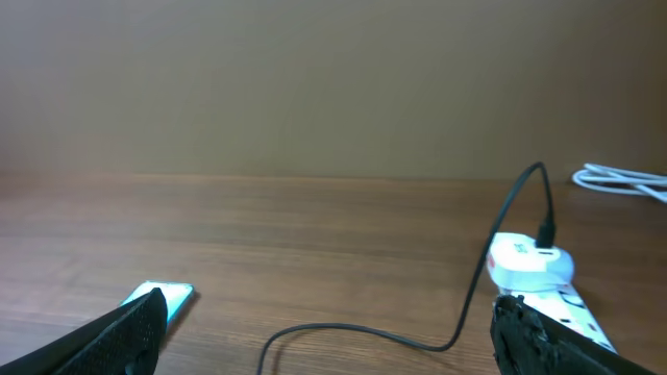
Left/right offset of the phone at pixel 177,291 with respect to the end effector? To line the gripper up with the phone at pixel 177,291, it needs to move 16.9 cm to the left.
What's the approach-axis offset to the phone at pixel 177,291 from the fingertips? The gripper's remaining advance to be level with the phone at pixel 177,291 is 21.5 cm.
